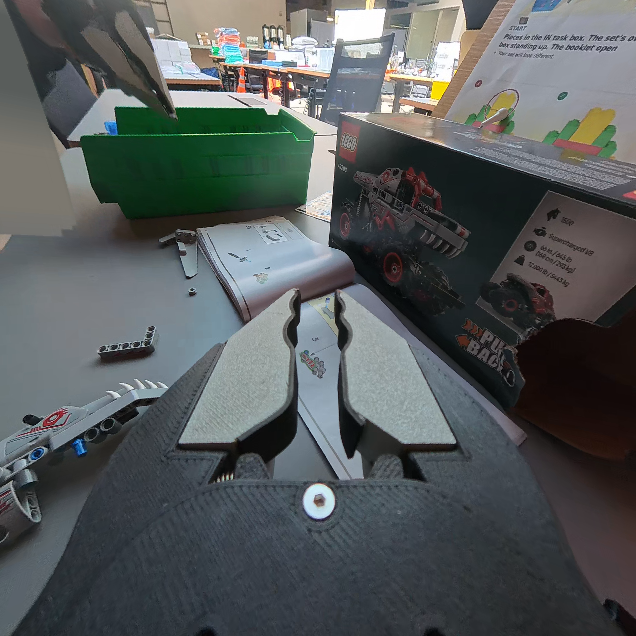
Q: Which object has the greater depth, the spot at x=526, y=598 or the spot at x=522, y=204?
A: The spot at x=522, y=204.
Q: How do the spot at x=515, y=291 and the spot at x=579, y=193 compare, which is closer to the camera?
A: The spot at x=579, y=193.
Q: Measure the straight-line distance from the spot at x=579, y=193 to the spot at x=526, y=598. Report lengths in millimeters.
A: 163 mm.
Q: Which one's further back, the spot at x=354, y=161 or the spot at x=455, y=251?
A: The spot at x=354, y=161.
